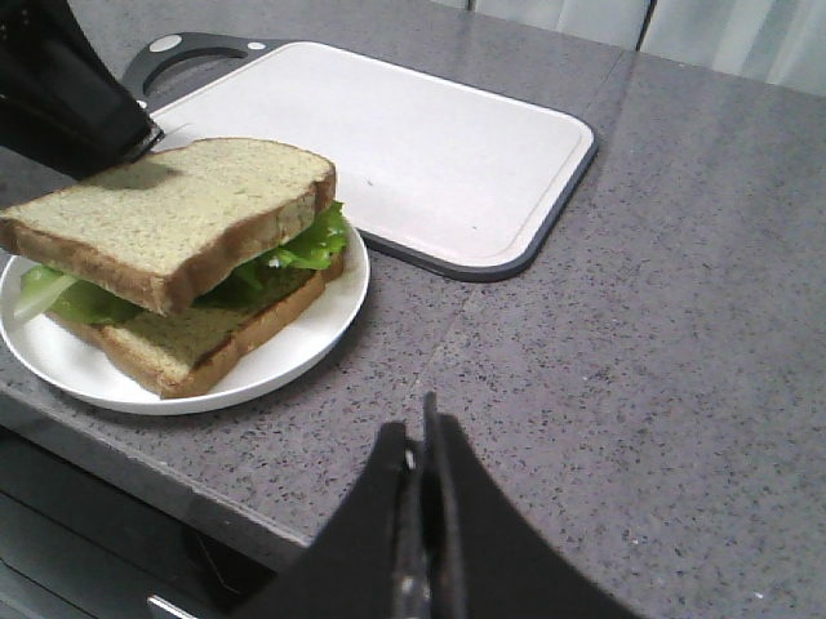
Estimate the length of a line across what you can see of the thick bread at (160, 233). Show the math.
Actual size: about 13.3 cm
Edges: (65, 270), (333, 168)
Size in pixels = sqrt((333 - 65)^2 + (270 - 168)^2) = 287 px
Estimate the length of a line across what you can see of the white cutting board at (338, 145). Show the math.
Actual size: about 30.2 cm
Edges: (181, 99), (559, 210)
Size in pixels = sqrt((559 - 181)^2 + (210 - 99)^2) = 394 px
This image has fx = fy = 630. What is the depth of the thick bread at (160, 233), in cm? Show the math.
Distance from the camera = focal length * actual size / size in pixels = 630 * 13.3 / 287 = 29.2 cm
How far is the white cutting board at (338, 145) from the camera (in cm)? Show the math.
Distance from the camera = focal length * actual size / size in pixels = 630 * 30.2 / 394 = 48.3 cm
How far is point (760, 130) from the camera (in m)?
0.565
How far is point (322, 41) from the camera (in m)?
0.621
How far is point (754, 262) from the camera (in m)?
0.418
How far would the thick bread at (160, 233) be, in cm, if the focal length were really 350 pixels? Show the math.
Distance from the camera = focal length * actual size / size in pixels = 350 * 13.3 / 287 = 16.2 cm
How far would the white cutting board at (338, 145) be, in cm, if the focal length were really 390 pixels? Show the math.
Distance from the camera = focal length * actual size / size in pixels = 390 * 30.2 / 394 = 29.9 cm
